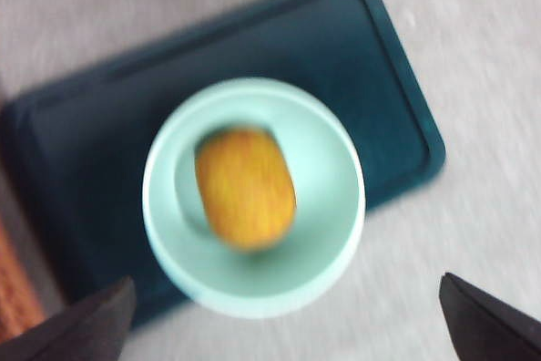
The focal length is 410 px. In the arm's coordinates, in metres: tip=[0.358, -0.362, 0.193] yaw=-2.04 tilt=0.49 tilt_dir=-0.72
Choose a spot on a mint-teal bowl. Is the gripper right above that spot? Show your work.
Mint-teal bowl: pixel (265, 291)
Where the gripper would land: (260, 258)
Offset right in the image ≈ 0.001 m
Offset up in the image ≈ -0.017 m
Image right, in the arm's axes = (cos(yaw), sin(yaw)) = (cos(-2.04), sin(-2.04)) = (-0.452, -0.892)
Image up, in the arm's axes = (-sin(yaw), cos(yaw)) = (0.892, -0.452)
Move = offset right × image right + offset up × image up = 0.001 × (-0.452, -0.892) + (-0.017) × (0.892, -0.452) = (-0.016, 0.007) m
New position = tip + move = (0.358, -0.362) + (-0.016, 0.007) = (0.342, -0.355) m
Distance to move = √((-0.016)² + 0.007²) = 0.017 m
Lined up (within 0.02 m)? 0.017 < 0.02, so yes
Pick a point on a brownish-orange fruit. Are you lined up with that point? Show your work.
Brownish-orange fruit: pixel (244, 187)
Where the gripper would land: (260, 258)
Offset right in the image ≈ -0.011 m
Offset up in the image ≈ 0.042 m
Image right, in the arm's axes = (cos(yaw), sin(yaw)) = (cos(-2.04), sin(-2.04)) = (-0.452, -0.892)
Image up, in the arm's axes = (-sin(yaw), cos(yaw)) = (0.892, -0.452)
Move = offset right × image right + offset up × image up = -0.011 × (-0.452, -0.892) + 0.042 × (0.892, -0.452) = (0.042, -0.009) m
New position = tip + move = (0.358, -0.362) + (0.042, -0.009) = (0.400, -0.371) m
Distance to move = √(0.042² + (-0.009)²) = 0.043 m
Lined up (within 0.02 m)? 0.043 ≥ 0.02, so no
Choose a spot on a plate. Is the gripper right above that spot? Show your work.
Plate: pixel (355, 77)
Where the gripper would land: (260, 258)
Offset right in the image ≈ 0.069 m
Offset up in the image ≈ 0.127 m
Image right, in the arm's axes = (cos(yaw), sin(yaw)) = (cos(-2.04), sin(-2.04)) = (-0.452, -0.892)
Image up, in the arm's axes = (-sin(yaw), cos(yaw)) = (0.892, -0.452)
Move = offset right × image right + offset up × image up = 0.069 × (-0.452, -0.892) + 0.127 × (0.892, -0.452) = (0.082, -0.119) m
New position = tip + move = (0.358, -0.362) + (0.082, -0.119) = (0.440, -0.481) m
Distance to move = √(0.082² + (-0.119)²) = 0.145 m
Lined up (within 0.02 m)? 0.145 ≥ 0.02, so no
